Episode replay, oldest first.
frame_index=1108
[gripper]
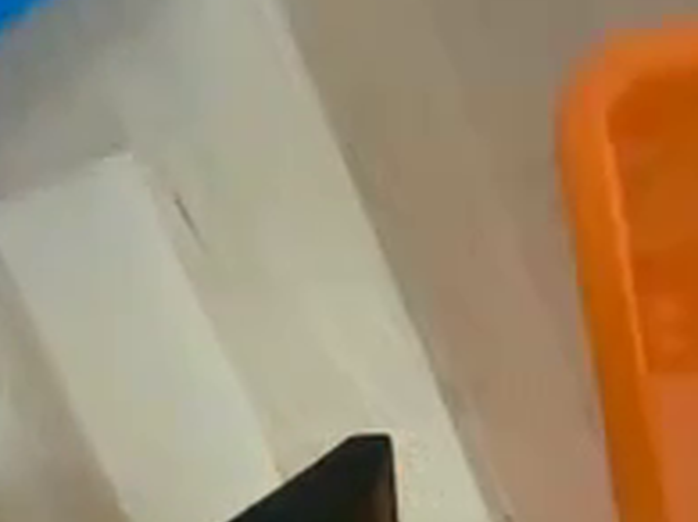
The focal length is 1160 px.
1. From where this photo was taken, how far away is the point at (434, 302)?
around 16.7 cm
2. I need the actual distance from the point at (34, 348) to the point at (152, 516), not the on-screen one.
around 5.4 cm
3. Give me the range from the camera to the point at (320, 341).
around 31.4 cm
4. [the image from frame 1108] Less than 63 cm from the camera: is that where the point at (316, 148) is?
yes
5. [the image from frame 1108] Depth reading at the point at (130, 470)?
around 31.9 cm
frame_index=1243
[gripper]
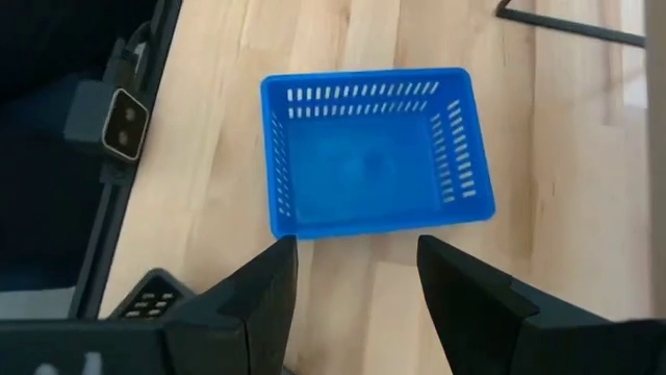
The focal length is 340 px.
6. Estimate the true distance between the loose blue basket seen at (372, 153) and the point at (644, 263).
around 26.1 cm
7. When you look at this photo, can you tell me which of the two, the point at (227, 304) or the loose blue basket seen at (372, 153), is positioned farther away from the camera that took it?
the loose blue basket seen at (372, 153)
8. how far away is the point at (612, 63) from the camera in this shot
around 33.1 cm
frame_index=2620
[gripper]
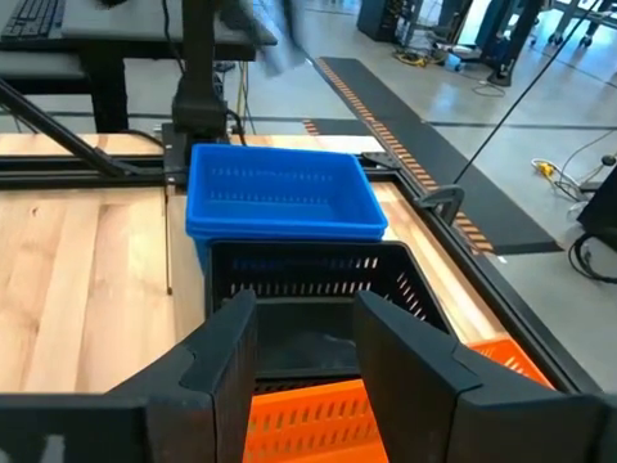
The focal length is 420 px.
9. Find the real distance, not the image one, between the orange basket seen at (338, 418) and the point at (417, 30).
around 592.3 cm
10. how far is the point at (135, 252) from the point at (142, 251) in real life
around 0.9 cm
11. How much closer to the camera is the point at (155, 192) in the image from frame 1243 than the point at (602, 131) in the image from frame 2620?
354.2 cm
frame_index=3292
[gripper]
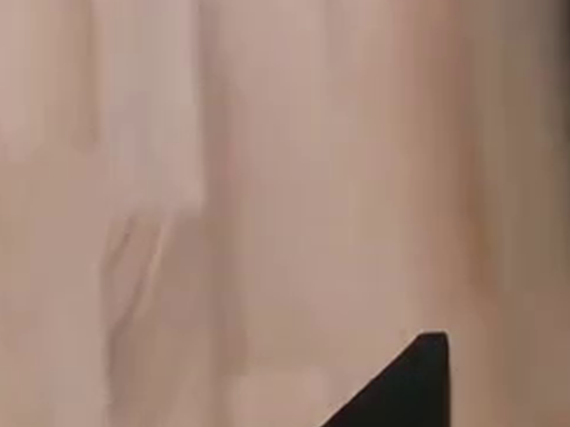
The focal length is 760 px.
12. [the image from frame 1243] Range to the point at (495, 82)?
around 31.5 cm
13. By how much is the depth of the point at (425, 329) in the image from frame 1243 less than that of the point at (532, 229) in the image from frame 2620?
216.6 cm
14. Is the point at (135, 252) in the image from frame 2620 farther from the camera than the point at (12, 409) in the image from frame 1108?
yes
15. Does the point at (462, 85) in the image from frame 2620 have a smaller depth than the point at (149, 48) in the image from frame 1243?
no
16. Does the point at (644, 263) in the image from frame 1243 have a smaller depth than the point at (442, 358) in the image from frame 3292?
no
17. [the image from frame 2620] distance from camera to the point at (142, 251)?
around 55.9 cm
